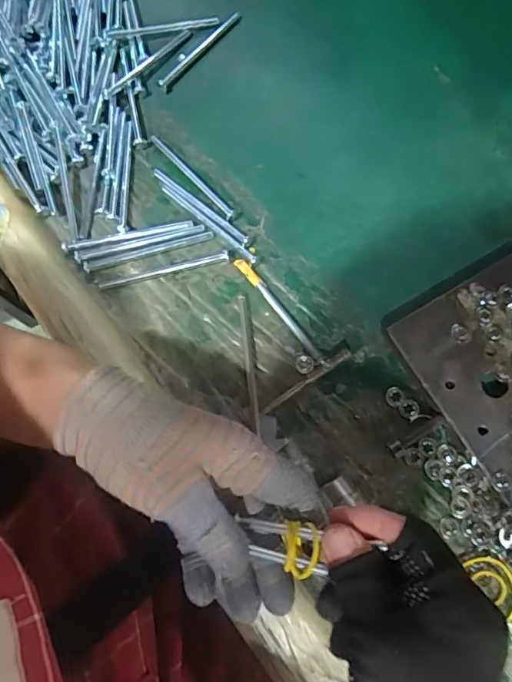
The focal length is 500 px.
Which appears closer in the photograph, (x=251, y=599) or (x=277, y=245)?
(x=251, y=599)

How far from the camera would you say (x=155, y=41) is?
447 millimetres

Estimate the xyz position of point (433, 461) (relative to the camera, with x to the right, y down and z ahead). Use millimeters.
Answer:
(123, 83, 345)

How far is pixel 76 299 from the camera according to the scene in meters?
0.369

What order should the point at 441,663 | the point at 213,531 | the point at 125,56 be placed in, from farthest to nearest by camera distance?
the point at 125,56 → the point at 213,531 → the point at 441,663

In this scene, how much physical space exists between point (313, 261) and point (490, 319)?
135 millimetres

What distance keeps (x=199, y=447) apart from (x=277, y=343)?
0.141 m

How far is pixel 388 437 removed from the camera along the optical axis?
0.350 meters

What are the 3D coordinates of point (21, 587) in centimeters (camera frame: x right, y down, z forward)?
(-11.1, 11.7, 23.6)

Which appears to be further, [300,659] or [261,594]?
[300,659]

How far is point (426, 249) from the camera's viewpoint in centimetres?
38.8

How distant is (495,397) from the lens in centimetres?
34.4

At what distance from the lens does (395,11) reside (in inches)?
18.16

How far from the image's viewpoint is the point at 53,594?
305mm

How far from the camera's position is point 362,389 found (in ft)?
1.187

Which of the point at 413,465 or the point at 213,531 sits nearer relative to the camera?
the point at 213,531

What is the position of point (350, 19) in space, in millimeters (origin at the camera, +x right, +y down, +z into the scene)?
(86, -290, 457)

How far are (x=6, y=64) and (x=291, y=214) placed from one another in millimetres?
275

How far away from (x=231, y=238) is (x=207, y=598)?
25.1cm

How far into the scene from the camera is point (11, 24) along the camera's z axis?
0.432 meters

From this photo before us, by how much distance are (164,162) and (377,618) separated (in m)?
0.358

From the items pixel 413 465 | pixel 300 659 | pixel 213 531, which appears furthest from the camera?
pixel 413 465

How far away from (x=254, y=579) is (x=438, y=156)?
0.348 m
